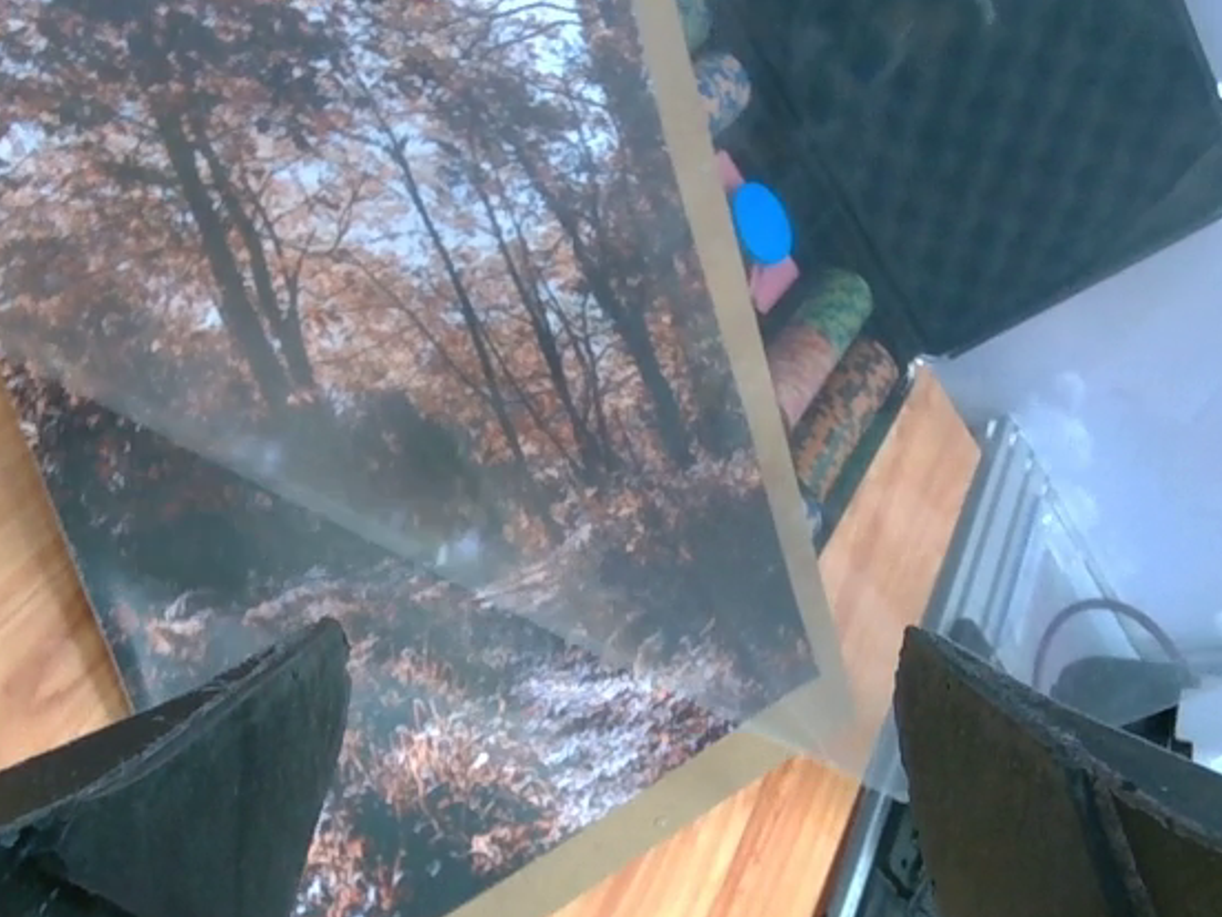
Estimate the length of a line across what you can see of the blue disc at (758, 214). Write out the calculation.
Real size ≈ 4.8 cm
Opposite edges: (746, 182), (776, 261)
Apparent size = sqrt((776 - 746)^2 + (261 - 182)^2) = 85 px
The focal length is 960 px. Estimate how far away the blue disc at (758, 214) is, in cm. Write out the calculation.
Depth = focal length * real size / apparent size = 960 * 4.8 / 85 = 54.2 cm
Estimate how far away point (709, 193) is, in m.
0.468
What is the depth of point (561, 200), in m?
0.418
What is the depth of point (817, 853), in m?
0.524
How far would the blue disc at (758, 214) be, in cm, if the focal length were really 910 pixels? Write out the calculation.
Depth = focal length * real size / apparent size = 910 * 4.8 / 85 = 51.4 cm
